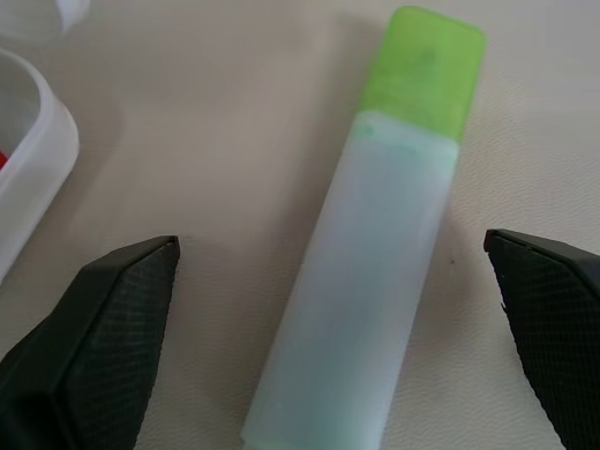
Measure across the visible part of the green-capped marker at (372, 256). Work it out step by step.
Actual span ≈ 2.4 cm
Opposite edges: (310, 239), (426, 271)
Span in pixels = √((426 - 310)² + (271 - 239)²) = 120 px
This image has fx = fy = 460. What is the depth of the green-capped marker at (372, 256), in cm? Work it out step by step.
Depth = focal length × actual span / span in pixels = 460 × 2.4 / 120 = 9.2 cm
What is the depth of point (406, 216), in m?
0.092
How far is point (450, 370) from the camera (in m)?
0.094
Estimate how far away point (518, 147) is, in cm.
11.4
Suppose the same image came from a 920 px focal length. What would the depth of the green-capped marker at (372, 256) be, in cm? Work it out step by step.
Depth = focal length × actual span / span in pixels = 920 × 2.4 / 120 = 18.4 cm
